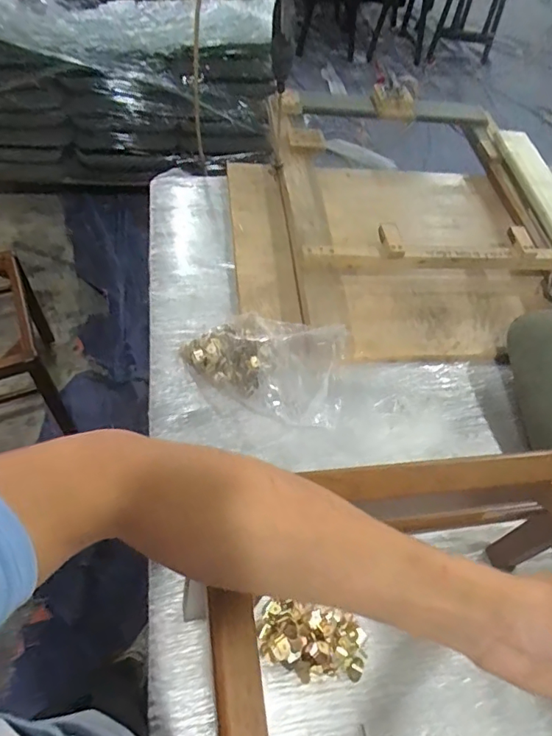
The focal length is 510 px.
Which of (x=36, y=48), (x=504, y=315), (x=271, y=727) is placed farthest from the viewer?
(x=36, y=48)

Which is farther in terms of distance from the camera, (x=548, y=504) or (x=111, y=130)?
(x=111, y=130)

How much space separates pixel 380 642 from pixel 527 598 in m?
0.498

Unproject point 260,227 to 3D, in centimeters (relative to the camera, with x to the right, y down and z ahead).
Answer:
(-3.5, -31.2, 112.6)

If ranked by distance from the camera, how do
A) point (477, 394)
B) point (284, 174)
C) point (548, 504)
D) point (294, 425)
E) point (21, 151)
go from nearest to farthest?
point (548, 504) → point (294, 425) → point (477, 394) → point (284, 174) → point (21, 151)

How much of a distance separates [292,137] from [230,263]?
427 mm

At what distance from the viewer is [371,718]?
0.644 metres

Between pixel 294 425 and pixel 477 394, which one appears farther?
pixel 477 394

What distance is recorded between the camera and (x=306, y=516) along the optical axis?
0.983 ft

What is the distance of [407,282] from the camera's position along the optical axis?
106.3 centimetres

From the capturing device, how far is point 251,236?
112.0cm

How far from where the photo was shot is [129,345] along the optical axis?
1.918m

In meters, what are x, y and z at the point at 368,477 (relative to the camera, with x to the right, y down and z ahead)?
(0.070, 0.083, 0.382)

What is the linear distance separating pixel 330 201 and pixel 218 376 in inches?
30.39

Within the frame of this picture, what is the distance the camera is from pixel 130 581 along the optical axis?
142.0 centimetres

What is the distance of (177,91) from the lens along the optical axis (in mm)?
1914

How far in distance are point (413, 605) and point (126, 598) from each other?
1.319 meters

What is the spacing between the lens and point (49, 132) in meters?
2.050

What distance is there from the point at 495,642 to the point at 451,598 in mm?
35

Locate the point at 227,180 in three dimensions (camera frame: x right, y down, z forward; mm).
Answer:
(-119, -455, 1227)

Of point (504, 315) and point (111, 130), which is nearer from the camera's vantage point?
point (504, 315)

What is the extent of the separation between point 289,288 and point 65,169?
164.3 cm

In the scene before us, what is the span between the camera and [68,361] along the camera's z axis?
6.309 feet
